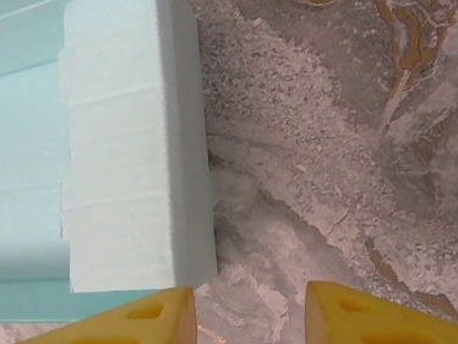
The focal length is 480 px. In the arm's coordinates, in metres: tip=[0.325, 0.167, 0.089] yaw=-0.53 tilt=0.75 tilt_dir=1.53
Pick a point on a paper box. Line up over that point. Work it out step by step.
Paper box: at (32, 186)
Going straight down, the gripper lands at: (338, 272)
Offset right in the picture: about -0.135 m
Offset up in the picture: about 0.035 m
Picture right, in the arm's axes = (cos(yaw), sin(yaw)) = (cos(-0.53), sin(-0.53)) = (0.863, -0.506)
Picture up, in the arm's axes = (-sin(yaw), cos(yaw)) = (0.506, 0.863)
Move = offset right * picture right + offset up * picture up = -0.135 * (0.863, -0.506) + 0.035 * (0.506, 0.863) = (-0.099, 0.099) m
Goal = tip + move = (0.325, 0.167) + (-0.099, 0.099) = (0.226, 0.266) m
Distance to move = sqrt((-0.099)^2 + 0.099^2) = 0.140 m
Lined up to begin with (within 0.02 m)? 0.140 >= 0.02, so no
